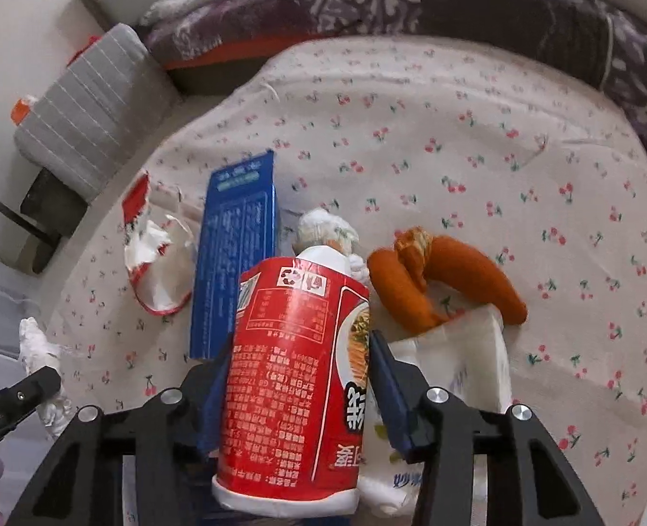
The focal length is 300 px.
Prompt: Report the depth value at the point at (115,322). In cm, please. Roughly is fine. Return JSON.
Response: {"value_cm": 23}

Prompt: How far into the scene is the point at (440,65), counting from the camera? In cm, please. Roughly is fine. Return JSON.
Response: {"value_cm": 24}

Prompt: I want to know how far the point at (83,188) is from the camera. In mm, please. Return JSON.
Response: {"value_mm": 916}

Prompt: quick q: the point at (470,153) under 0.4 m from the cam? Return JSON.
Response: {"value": true}

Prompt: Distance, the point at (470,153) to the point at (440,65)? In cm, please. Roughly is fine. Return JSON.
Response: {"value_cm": 13}

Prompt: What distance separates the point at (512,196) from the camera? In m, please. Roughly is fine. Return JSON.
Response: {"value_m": 0.17}

